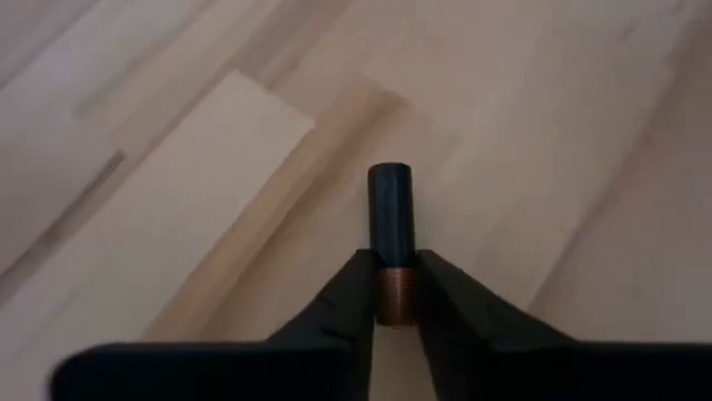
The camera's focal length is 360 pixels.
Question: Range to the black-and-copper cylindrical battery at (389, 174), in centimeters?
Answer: roughly 10.8 cm

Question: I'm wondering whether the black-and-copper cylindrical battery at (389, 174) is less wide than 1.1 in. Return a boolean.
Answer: true

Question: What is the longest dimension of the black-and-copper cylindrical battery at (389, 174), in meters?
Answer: roughly 0.047 m

